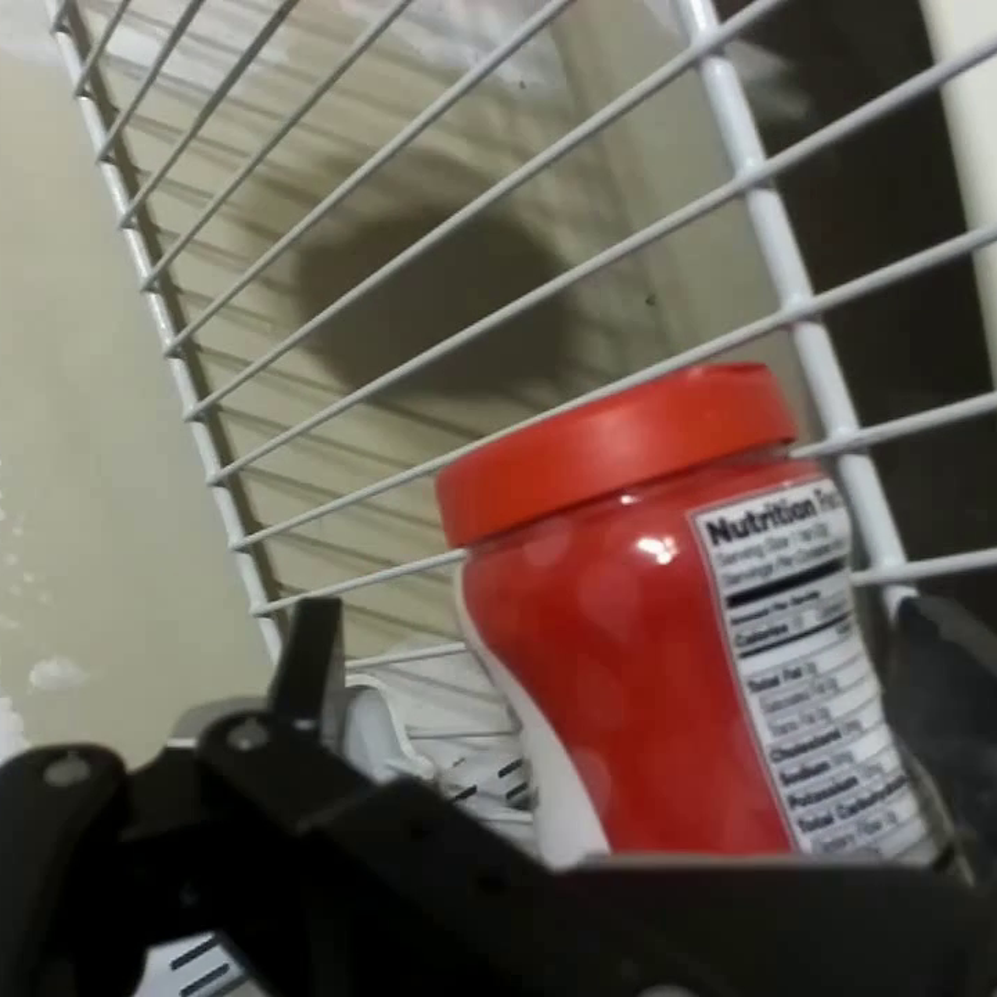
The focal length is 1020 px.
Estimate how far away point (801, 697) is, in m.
0.152
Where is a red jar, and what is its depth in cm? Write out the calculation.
Pixel: (665, 641)
Opposite edges: (510, 695), (852, 602)
Size in the image = √((852 − 510)² + (695 − 602)²) = 354 px
Real size ≈ 5.6 cm
Depth = focal length × real size / size in the image = 1020 × 5.6 / 354 = 16.1 cm
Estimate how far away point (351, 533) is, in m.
0.438
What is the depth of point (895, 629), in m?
0.159
